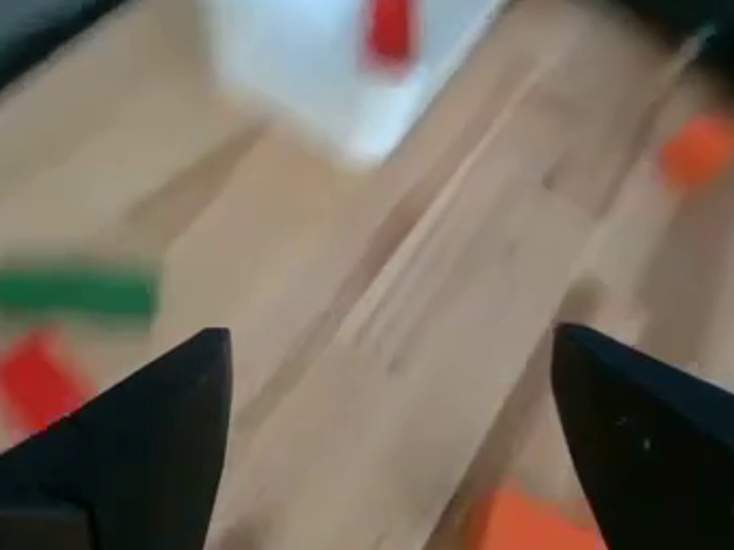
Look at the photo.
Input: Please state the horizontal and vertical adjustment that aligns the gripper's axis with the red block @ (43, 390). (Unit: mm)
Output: left: 131 mm, down: 105 mm
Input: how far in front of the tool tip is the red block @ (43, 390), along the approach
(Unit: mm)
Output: about 149 mm
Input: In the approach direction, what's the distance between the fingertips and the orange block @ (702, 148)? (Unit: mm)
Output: about 311 mm
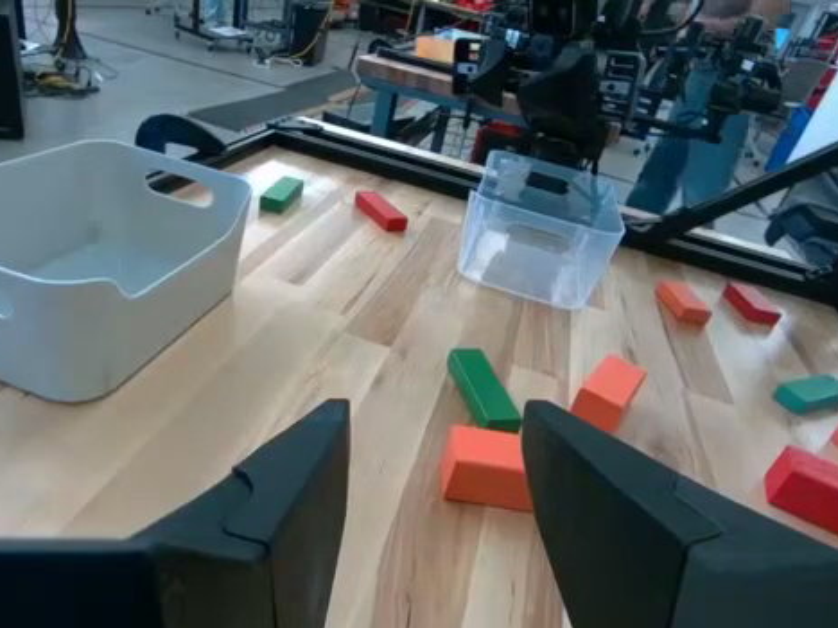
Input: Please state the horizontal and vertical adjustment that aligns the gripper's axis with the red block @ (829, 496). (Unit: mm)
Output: right: 249 mm, down: 155 mm
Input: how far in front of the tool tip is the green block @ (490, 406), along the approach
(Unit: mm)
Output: about 230 mm
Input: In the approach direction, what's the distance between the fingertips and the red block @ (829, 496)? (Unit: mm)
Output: about 193 mm
